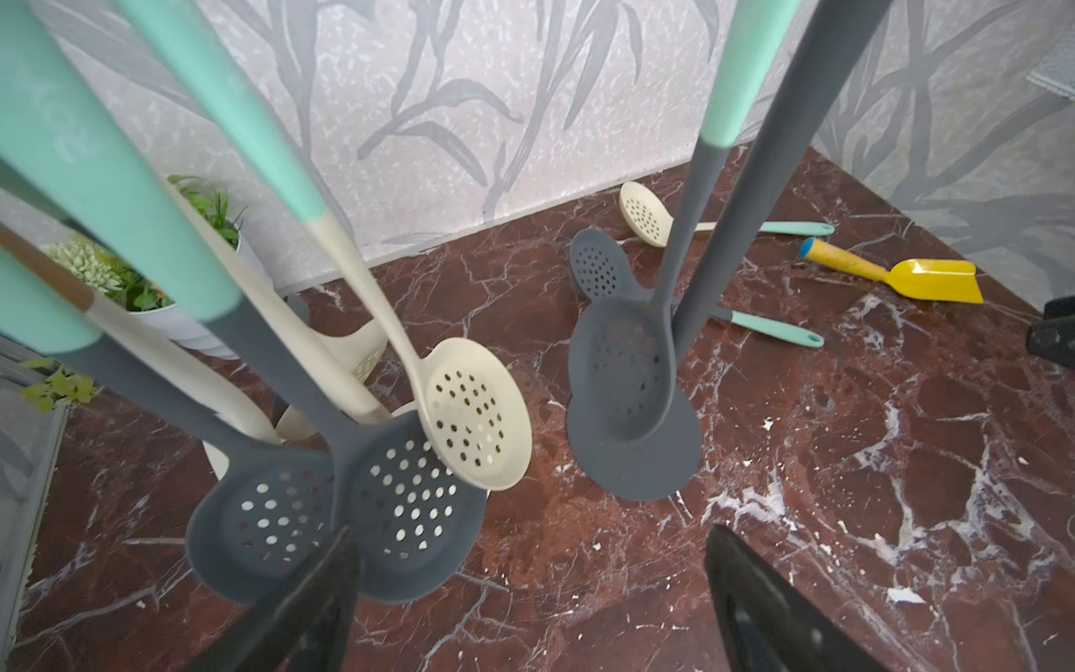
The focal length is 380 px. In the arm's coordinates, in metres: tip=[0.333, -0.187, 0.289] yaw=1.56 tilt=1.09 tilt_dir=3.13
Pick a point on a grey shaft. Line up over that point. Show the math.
Grey shaft: pixel (845, 22)
Spot straight below the gripper: (533, 600)
Error right in the image ≈ 0.098 m
Error up in the image ≈ 0.131 m
Image right, in the arm's axes = (cos(yaw), sin(yaw)) = (cos(1.56), sin(1.56)) = (0.011, 1.000)
Image up, in the arm's axes = (-sin(yaw), cos(yaw)) = (-1.000, 0.011)
Move = error right × image right + error up × image up = 0.098 × (0.011, 1.000) + 0.131 × (-1.000, 0.011) = (-0.130, 0.099) m
New position = tip + move = (0.333, -0.187) + (-0.130, 0.099) = (0.203, -0.088) m
Length of the move = √((-0.130)² + 0.099²) = 0.163 m
Lined up before moving (within 0.02 m)? 0.163 ≥ 0.02, so no
